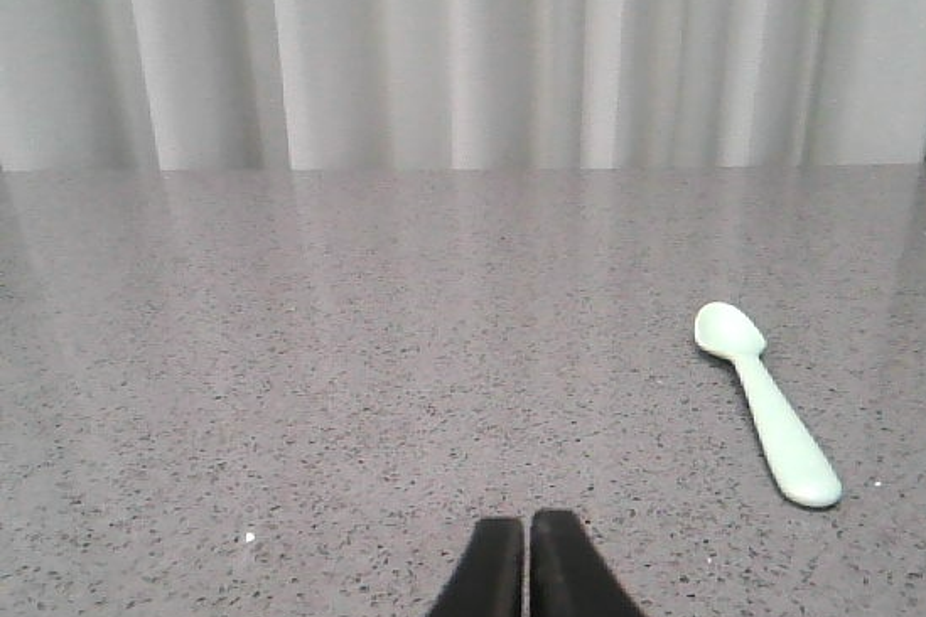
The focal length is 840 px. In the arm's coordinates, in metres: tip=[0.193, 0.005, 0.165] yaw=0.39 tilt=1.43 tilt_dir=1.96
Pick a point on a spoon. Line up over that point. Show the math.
Spoon: at (726, 331)
Spot straight below the gripper: below the picture
Offset right in the picture ~ 0.105 m
Offset up in the picture ~ 0.271 m
Picture right, in the arm's axes = (cos(yaw), sin(yaw)) = (cos(0.39), sin(0.39)) = (0.925, 0.380)
Picture up, in the arm's axes = (-sin(yaw), cos(yaw)) = (-0.380, 0.925)
Move = offset right * picture right + offset up * picture up = 0.105 * (0.925, 0.380) + 0.271 * (-0.380, 0.925) = (-0.006, 0.291) m
Goal = tip + move = (0.193, 0.005) + (-0.006, 0.291) = (0.187, 0.296) m
Distance to move = sqrt((-0.006)**2 + 0.291**2) = 0.291 m
Lined up already (within 0.02 m)? 0.291 >= 0.02, so no
